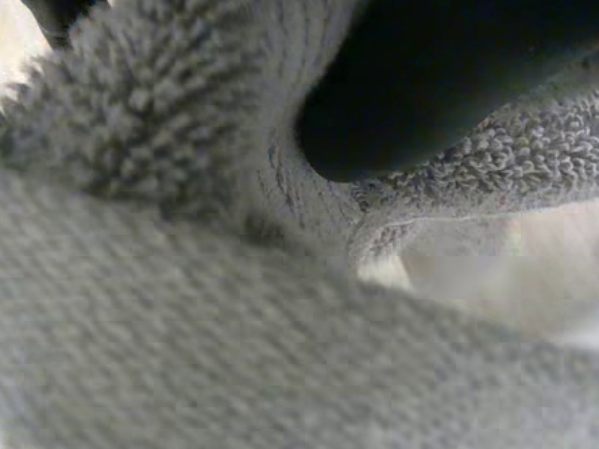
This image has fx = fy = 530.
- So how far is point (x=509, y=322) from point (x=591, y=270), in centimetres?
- 12.4 centimetres
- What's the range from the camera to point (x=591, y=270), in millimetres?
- 629 millimetres
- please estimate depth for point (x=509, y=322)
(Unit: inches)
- 24.0 inches
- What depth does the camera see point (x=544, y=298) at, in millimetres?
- 618 millimetres
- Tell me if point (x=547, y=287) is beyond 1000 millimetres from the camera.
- no
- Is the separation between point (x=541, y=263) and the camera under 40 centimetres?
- no
